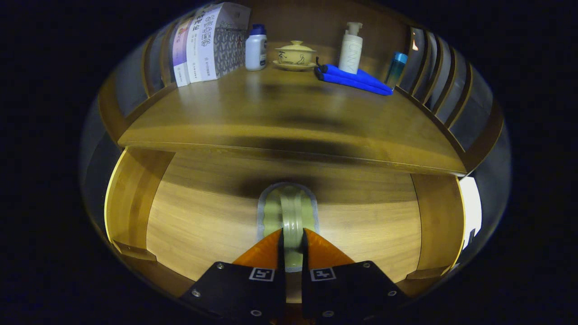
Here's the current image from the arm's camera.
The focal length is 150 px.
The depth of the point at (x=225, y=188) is 8 in.
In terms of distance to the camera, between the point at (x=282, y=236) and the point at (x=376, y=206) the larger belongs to the point at (x=376, y=206).
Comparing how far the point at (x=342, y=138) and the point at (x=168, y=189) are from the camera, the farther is the point at (x=168, y=189).
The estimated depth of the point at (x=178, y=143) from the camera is 4 in.
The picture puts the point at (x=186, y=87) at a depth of 7 in.
